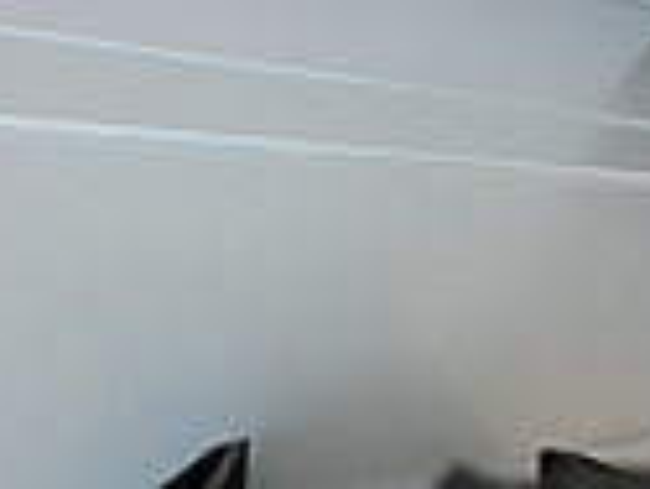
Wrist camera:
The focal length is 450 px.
In the actual world, the point at [449, 335] is how far from the point at [413, 195] (cm)?
~11.1 centimetres.
What depth does the camera see the point at [215, 293] at (cm)?
~22.6 centimetres.
how far between the point at [215, 205] and the point at [215, 293]
(in cm)
~6.1 centimetres.
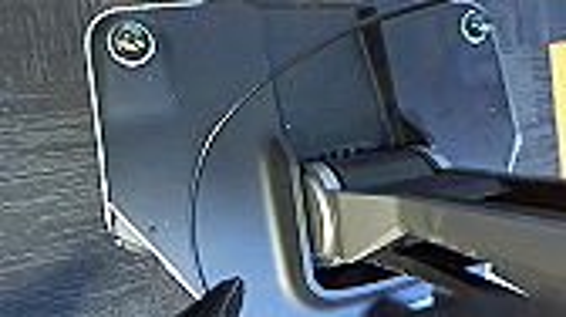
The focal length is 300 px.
In the actual world, the point at [82, 18] is how far from the point at [308, 25] (cm)?
~46.4 centimetres.
What depth does the camera see the point at [493, 75] at (cm)?
~53.1 centimetres.
how far between the point at [116, 85] and the point at [133, 126]
(in cm)
~5.4 centimetres.
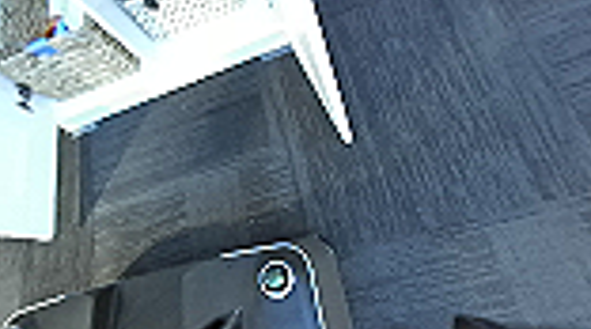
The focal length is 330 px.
In the actual world, the point at [422, 39] is how far from the point at [179, 259] (cm)?
~87.9 centimetres.
What depth does the camera see the point at [346, 92] at (cm)?
~89.8 centimetres.
how far between the point at [28, 39] and the point at [346, 92]
(in cm)
~81.3 centimetres.
